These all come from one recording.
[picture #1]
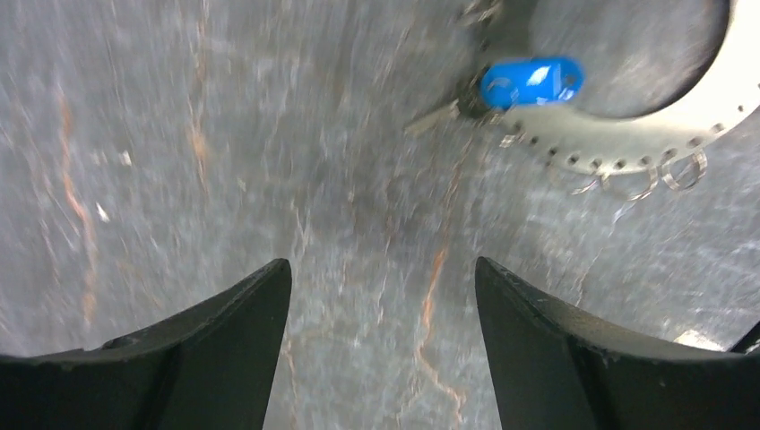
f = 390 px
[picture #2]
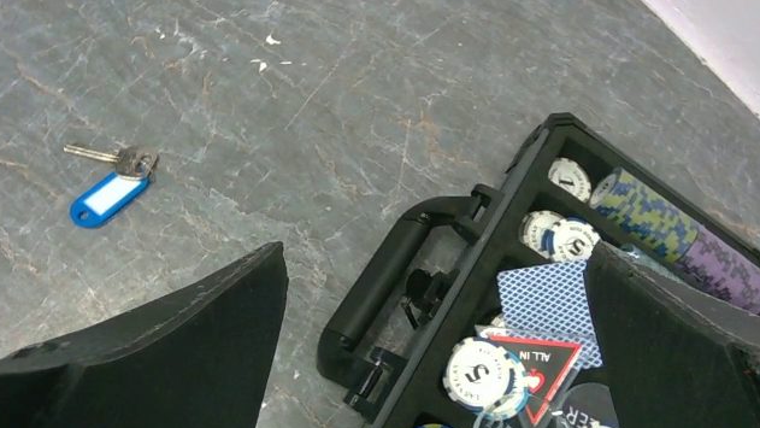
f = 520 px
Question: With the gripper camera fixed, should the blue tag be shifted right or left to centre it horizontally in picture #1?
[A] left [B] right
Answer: A

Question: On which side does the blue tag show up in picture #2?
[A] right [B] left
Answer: B

